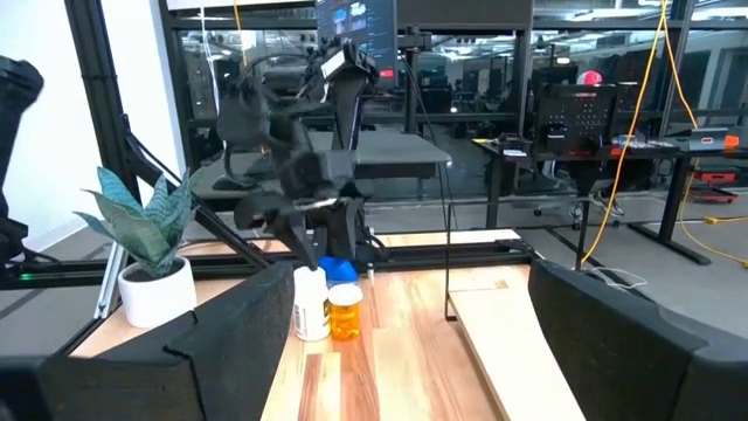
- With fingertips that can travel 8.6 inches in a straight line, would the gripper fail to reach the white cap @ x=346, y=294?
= yes
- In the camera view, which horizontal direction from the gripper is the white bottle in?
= left
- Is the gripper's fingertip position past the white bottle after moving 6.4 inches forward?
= no
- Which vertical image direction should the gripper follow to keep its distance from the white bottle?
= up
